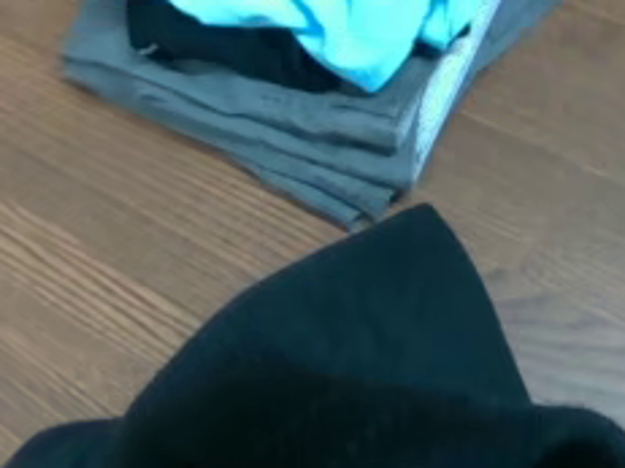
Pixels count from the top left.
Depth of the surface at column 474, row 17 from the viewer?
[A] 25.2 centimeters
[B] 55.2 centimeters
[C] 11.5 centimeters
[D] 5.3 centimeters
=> B
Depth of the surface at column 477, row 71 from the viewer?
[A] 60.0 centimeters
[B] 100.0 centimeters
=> A
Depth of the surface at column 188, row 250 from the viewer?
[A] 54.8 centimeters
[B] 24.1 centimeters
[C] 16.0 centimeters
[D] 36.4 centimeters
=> A
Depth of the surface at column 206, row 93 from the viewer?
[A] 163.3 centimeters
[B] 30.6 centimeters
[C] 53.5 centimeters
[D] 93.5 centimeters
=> C
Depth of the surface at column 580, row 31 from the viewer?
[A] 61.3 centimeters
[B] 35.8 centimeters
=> A
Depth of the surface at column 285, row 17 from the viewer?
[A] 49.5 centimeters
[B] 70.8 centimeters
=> A
